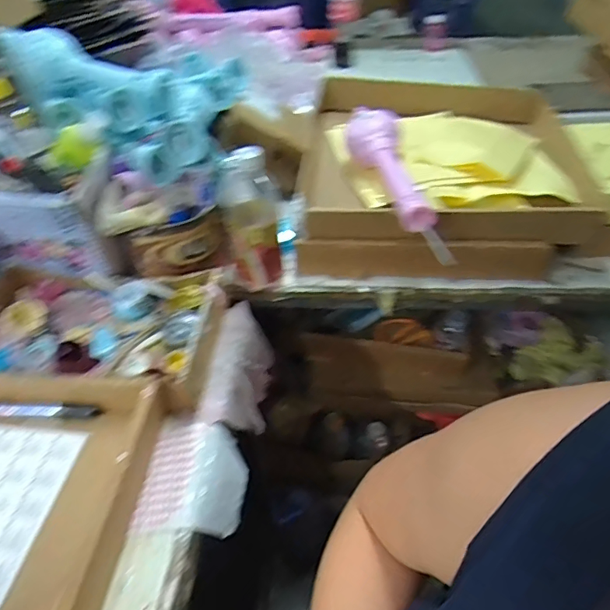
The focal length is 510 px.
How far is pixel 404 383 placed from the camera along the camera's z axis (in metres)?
0.922

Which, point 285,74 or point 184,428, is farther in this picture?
point 285,74

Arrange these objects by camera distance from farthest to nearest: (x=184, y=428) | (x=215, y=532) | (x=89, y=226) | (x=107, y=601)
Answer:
1. (x=89, y=226)
2. (x=184, y=428)
3. (x=215, y=532)
4. (x=107, y=601)

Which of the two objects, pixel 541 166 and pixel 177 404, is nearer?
pixel 177 404

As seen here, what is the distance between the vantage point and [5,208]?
0.587 m

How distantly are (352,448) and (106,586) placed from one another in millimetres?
713

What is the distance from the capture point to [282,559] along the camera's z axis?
1.080 meters

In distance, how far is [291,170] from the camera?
786mm

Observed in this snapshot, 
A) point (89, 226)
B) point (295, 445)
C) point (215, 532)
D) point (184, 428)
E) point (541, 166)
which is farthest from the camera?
point (295, 445)

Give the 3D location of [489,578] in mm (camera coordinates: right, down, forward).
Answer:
(74, 111, 205)

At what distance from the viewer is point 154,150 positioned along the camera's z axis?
0.592m

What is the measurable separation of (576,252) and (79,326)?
698mm

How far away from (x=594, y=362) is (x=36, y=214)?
1.057 metres

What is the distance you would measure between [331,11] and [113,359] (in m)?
1.144

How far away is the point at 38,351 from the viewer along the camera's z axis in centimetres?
61.5

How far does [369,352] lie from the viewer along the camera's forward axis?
92.7cm

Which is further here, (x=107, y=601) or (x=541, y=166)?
(x=541, y=166)

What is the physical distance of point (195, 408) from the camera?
21.82 inches

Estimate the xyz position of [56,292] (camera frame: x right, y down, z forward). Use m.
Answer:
(-0.335, -0.016, 0.684)

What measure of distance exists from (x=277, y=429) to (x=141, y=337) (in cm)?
41.8

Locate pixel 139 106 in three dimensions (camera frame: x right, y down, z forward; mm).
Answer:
(-205, -247, 631)

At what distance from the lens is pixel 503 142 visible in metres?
0.893

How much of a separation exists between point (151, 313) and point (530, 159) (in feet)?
2.169
